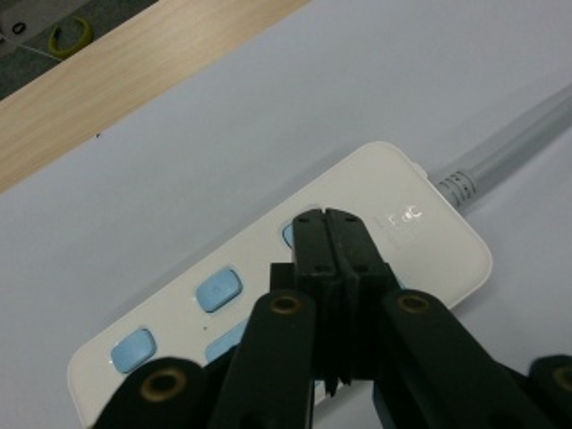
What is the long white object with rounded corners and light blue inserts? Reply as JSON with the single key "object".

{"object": "power strip"}

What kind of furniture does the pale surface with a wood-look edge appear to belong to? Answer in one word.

Table

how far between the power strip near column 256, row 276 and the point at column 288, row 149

Around 7.8 centimeters.

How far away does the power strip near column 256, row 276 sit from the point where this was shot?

15.4 centimeters from the camera.

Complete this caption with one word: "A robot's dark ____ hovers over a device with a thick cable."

gripper

